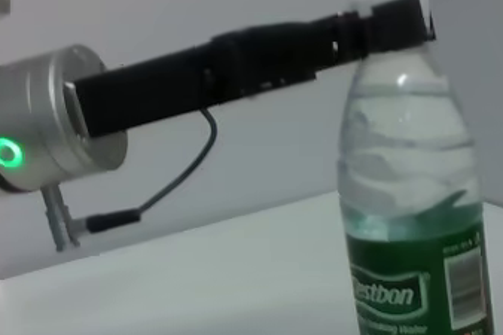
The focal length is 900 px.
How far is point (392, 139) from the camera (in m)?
0.369
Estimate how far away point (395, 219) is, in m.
0.376
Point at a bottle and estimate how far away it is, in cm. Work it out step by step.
Position in the image: (411, 203)
Opposite edges: (350, 256), (482, 237)
Size in the image = √((482 - 350)² + (256 - 237)²) = 133 px
True size ≈ 5.8 cm
Depth = focal length · true size / size in the image = 900 · 5.8 / 133 = 39.2 cm
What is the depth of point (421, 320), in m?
0.387
